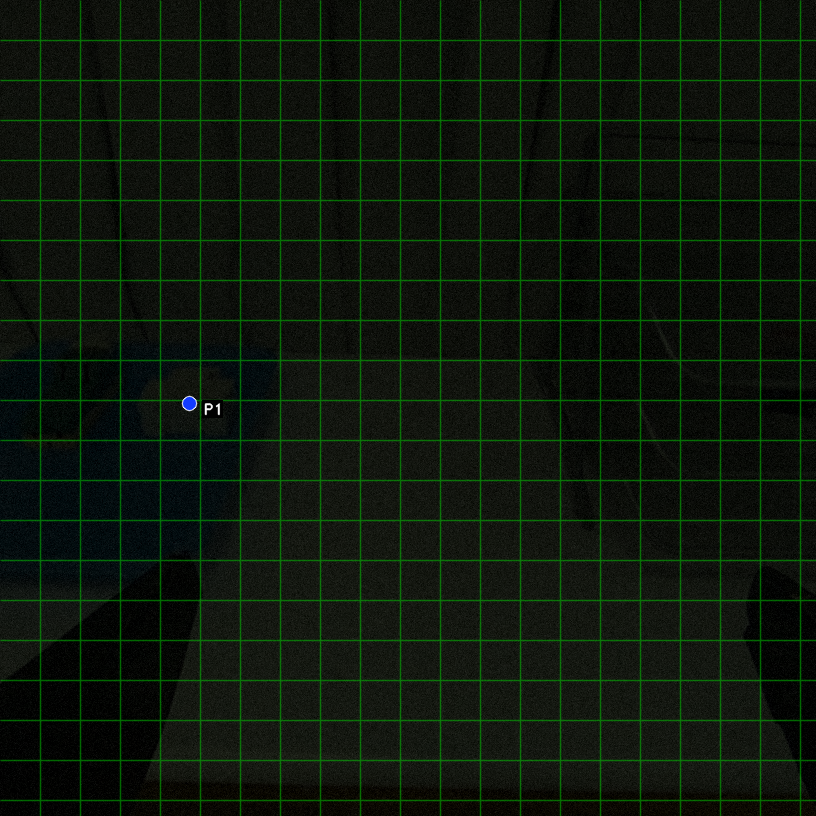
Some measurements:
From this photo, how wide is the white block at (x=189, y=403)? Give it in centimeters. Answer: 8.4 cm
